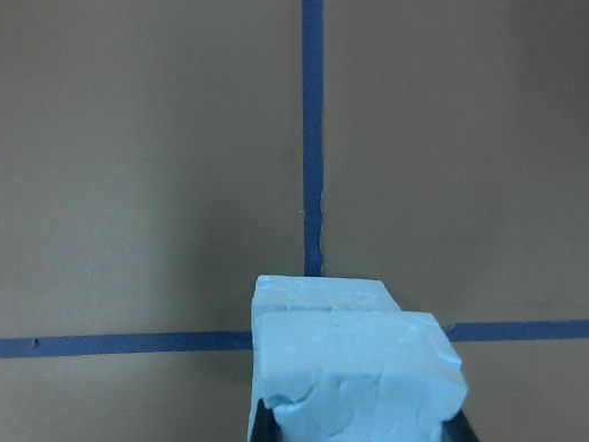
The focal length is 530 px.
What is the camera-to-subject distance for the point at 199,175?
0.25 metres

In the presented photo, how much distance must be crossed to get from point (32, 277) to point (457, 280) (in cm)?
20.8

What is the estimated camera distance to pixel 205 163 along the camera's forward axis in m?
0.25

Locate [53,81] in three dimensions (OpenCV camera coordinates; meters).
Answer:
(-0.109, -0.063, 0.247)

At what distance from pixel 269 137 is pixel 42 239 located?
0.392 ft

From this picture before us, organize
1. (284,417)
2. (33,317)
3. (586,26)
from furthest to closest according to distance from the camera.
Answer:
(33,317), (586,26), (284,417)

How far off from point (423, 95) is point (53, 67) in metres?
0.17

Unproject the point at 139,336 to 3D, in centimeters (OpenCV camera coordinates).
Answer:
(-7.6, 5.7, 26.5)

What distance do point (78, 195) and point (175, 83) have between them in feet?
0.23

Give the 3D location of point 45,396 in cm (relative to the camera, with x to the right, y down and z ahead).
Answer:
(-12.5, 8.8, 27.1)

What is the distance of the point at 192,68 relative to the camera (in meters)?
0.24

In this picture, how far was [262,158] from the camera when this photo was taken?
25.0cm

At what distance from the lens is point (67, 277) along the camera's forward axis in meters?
0.26

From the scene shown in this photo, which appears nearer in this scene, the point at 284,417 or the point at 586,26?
the point at 284,417

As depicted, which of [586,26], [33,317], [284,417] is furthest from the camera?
[33,317]

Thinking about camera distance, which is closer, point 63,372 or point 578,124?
point 578,124

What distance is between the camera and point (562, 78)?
241 millimetres

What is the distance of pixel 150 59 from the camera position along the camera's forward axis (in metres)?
0.24

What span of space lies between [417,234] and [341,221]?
1.48 inches

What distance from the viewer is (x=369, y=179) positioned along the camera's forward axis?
25.1 cm

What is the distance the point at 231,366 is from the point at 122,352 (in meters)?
0.05

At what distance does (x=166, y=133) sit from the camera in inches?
9.82
